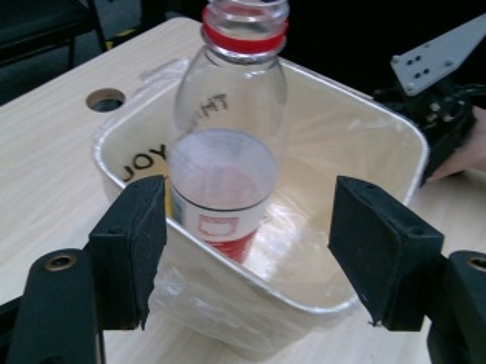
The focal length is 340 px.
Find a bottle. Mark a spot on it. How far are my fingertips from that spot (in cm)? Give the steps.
Where the fingertips would meet: at (250, 207), depth ≈ 11.4 cm
Bottle: at (227, 128), depth ≈ 14.9 cm
Ahead = object depth − fingertip depth = 14.9 − 11.4 = 3.5 cm
Right of the fingertips ≈ -0.7 cm
Down from the fingertips ≈ -3.3 cm
Straight-line distance = √(ahead² + right² + down²) = √(3.5² + (-0.7)² + (-3.3)²) = 4.9 cm
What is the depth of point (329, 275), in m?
0.299
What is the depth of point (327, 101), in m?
0.243
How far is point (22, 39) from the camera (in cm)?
91.0
